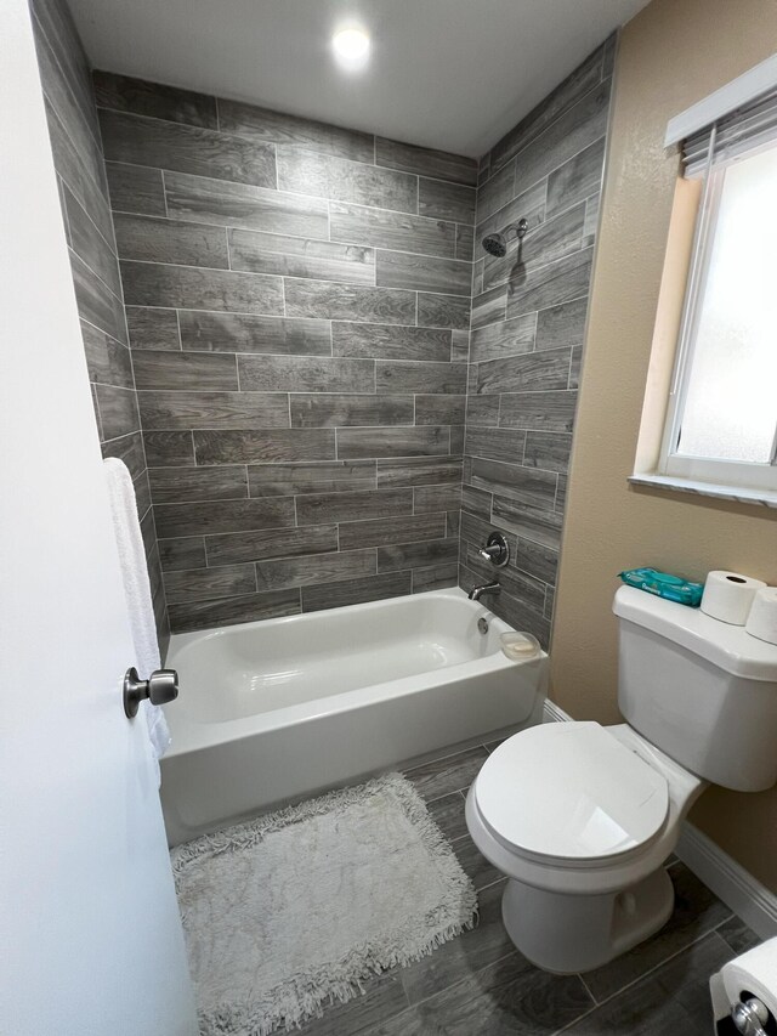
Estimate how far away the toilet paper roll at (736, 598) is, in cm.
108.7
